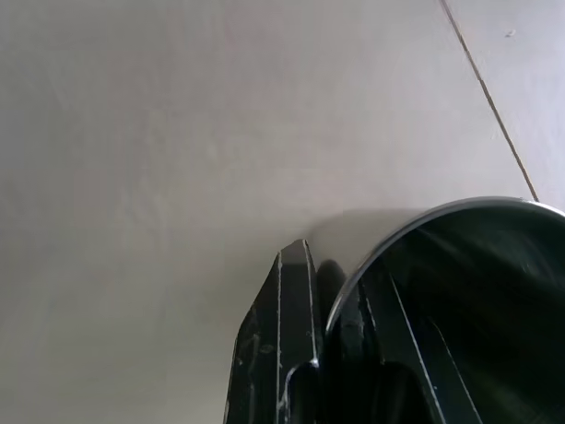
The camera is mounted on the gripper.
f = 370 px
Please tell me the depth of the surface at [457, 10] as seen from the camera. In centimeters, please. 18.1
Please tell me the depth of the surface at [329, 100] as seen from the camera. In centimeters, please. 15.7
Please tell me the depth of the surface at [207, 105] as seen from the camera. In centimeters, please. 14.1
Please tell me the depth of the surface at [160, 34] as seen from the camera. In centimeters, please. 13.7
